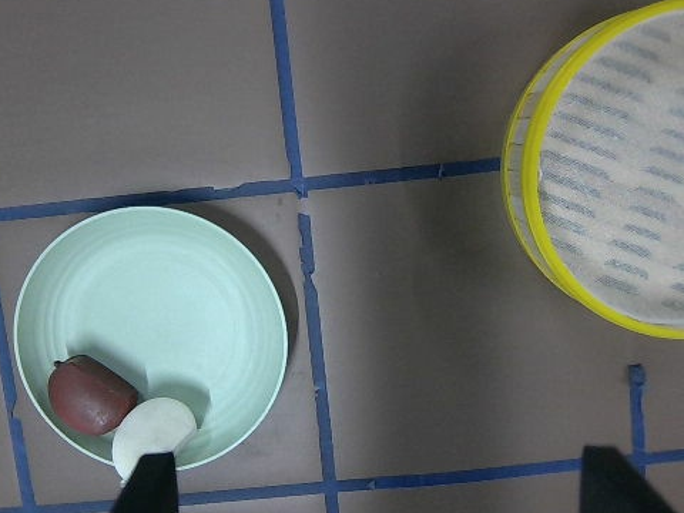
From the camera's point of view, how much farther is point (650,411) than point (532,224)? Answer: 9.0 cm
